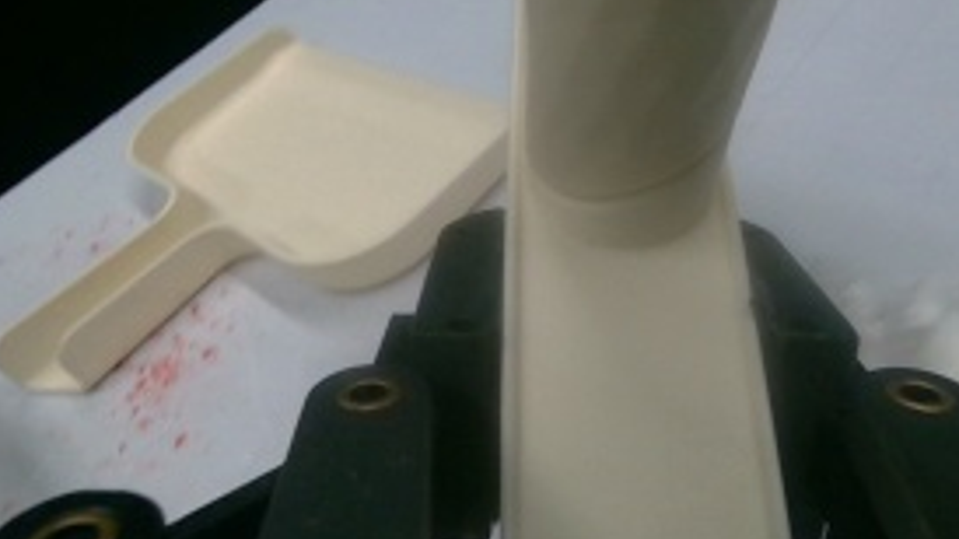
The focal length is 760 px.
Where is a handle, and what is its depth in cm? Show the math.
Location: (82, 330)
Opposite edges: (22, 380), (219, 223)
Size in the image = √((219 − 22)² + (380 − 223)²) = 252 px
Physical size ≈ 8.7 cm
Distance = focal length × physical size / size in the image = 760 × 8.7 / 252 = 26.2 cm
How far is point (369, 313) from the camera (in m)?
0.24
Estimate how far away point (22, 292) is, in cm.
30.5
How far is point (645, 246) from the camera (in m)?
0.09
